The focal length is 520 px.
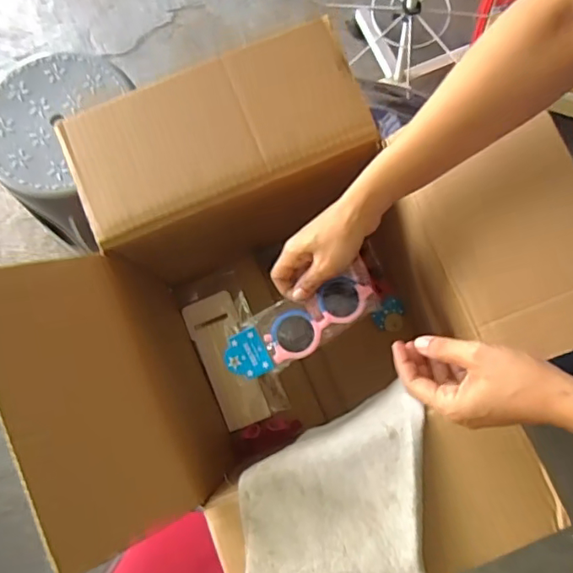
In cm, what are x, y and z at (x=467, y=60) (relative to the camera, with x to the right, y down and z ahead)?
(14.1, -17.5, 41.0)

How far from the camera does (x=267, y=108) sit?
1.868ft

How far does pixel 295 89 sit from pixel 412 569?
48.3cm

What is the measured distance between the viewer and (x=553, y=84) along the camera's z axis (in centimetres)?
39.8

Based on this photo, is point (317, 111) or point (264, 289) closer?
point (317, 111)

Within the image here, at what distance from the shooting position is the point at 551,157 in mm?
487

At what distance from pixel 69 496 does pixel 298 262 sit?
294 millimetres

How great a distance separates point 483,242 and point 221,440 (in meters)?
0.455

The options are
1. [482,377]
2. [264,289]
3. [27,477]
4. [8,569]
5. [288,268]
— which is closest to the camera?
[482,377]

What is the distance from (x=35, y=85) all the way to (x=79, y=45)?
0.692 m

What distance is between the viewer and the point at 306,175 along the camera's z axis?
0.577m

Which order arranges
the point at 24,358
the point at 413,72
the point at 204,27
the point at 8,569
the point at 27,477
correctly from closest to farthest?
the point at 27,477 < the point at 24,358 < the point at 8,569 < the point at 413,72 < the point at 204,27

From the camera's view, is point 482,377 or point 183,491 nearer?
point 482,377

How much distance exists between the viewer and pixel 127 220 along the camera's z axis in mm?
555

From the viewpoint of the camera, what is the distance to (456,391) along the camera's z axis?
400mm

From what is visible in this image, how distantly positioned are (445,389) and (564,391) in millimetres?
86

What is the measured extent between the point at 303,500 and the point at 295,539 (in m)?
0.034

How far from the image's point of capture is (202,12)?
5.052ft

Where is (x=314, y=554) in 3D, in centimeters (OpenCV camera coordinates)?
(2.6, 24.4, 46.7)

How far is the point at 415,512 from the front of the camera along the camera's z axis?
45.8 cm

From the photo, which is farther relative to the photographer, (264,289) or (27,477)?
(264,289)

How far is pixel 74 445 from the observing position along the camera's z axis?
1.527ft

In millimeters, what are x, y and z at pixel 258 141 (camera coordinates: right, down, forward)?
(-29, -154, 565)
